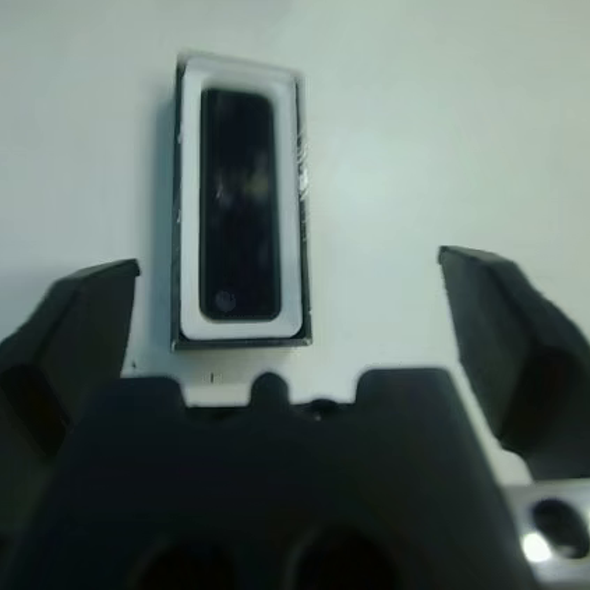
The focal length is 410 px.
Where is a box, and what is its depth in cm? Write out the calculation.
Location: (241, 293)
Opposite edges: (241, 62), (241, 346)
Size in the image = 346 - 62 = 284 px
Physical size ≈ 10.5 cm
Depth = focal length * physical size / size in the image = 410 * 10.5 / 284 = 15.2 cm
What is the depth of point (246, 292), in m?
0.142
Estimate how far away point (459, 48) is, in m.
0.221
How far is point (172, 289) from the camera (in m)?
0.146
